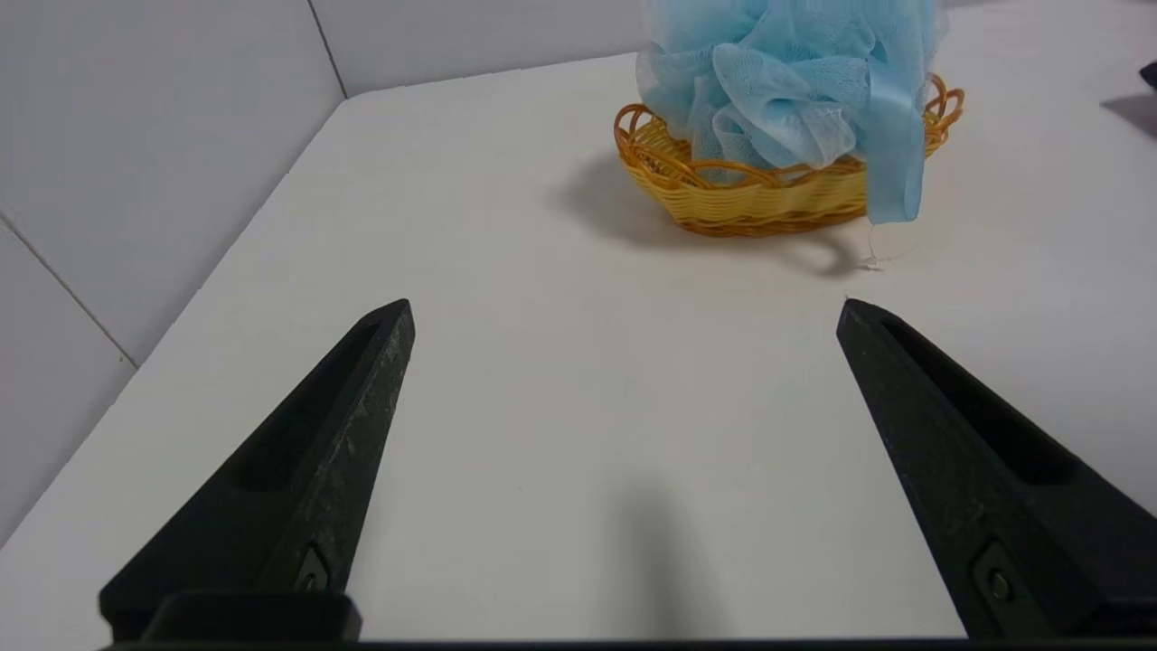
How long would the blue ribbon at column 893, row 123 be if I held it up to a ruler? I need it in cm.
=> 6.3 centimetres.
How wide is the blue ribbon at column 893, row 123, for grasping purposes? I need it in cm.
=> 2.3 centimetres.
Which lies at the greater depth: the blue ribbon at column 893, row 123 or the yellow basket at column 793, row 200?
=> The yellow basket.
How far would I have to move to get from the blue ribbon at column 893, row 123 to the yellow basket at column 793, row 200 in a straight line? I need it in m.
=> 0.057 metres.
